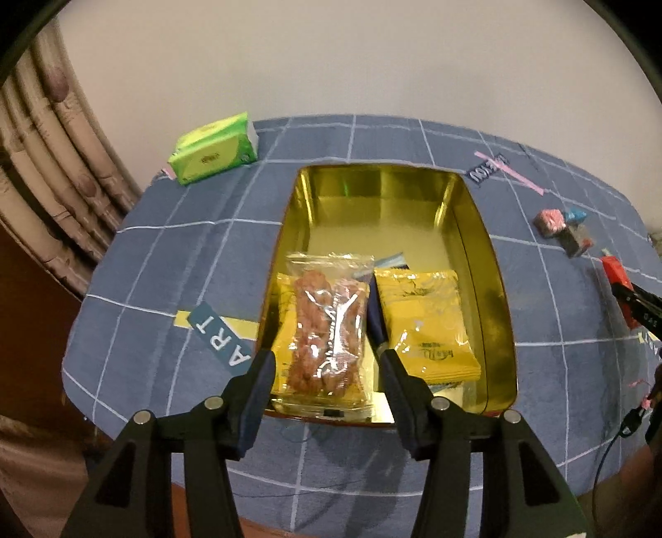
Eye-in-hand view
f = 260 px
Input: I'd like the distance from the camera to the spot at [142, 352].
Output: approx. 0.212 m
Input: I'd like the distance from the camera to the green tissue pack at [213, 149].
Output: approx. 0.313 m
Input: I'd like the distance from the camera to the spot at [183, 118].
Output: approx. 0.442 m
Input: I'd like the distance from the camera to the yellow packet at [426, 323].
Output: approx. 0.165 m
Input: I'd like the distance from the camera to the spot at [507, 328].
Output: approx. 0.147 m
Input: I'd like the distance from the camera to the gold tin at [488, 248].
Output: approx. 0.181 m
